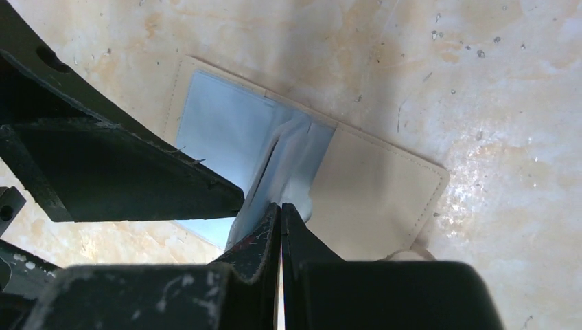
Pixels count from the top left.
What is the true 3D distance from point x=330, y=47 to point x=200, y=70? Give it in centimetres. 7.8 cm
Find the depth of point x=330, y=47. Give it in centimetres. 14.8 cm
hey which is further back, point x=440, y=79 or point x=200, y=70 point x=200, y=70
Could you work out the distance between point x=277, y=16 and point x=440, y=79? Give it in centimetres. 8.7 cm
